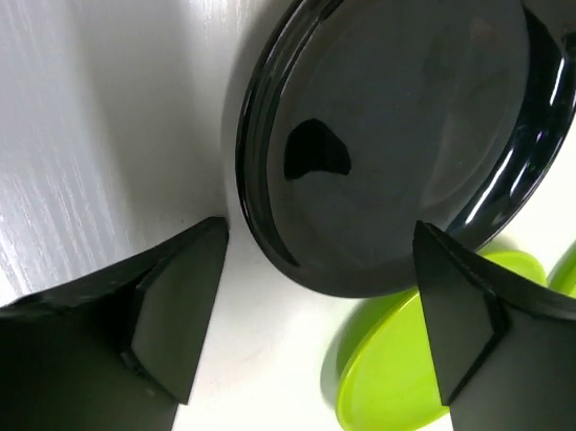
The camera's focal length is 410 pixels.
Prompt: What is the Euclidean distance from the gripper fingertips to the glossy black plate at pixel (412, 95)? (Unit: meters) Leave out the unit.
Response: 0.060

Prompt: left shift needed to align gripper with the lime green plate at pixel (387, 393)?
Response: No

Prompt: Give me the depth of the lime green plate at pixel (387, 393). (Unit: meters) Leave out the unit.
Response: 0.254

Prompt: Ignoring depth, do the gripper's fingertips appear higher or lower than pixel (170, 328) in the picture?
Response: Higher

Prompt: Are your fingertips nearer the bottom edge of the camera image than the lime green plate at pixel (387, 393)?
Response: No

